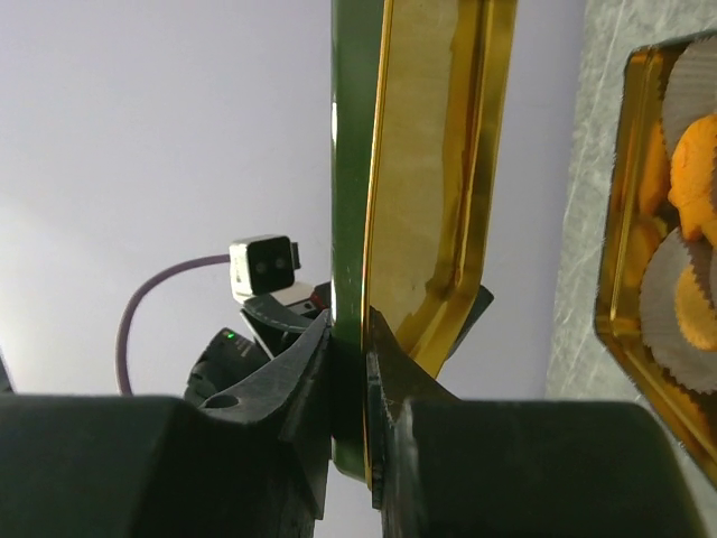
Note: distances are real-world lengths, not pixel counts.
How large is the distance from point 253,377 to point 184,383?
25.77 inches

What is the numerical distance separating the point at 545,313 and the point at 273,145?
402mm

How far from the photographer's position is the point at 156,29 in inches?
19.56

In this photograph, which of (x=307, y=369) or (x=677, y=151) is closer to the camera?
(x=307, y=369)

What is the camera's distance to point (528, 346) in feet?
1.94

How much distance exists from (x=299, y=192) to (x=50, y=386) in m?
0.54

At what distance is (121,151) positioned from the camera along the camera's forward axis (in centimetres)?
55.2

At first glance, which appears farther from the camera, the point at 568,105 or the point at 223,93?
the point at 223,93

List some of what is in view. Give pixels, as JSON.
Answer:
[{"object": "lid", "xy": [431, 168]}]

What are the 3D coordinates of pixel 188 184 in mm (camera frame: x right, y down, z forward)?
(-227, -105, 560)

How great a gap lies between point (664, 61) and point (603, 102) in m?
0.18

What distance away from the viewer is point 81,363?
0.69m

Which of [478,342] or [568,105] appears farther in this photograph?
[478,342]

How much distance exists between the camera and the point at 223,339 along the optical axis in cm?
35.0

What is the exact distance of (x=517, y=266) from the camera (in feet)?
1.81

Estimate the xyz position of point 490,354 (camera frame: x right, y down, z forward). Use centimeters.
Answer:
(16.9, 12.1, 60.4)

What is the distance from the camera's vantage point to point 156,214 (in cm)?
57.9

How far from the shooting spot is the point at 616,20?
361 millimetres
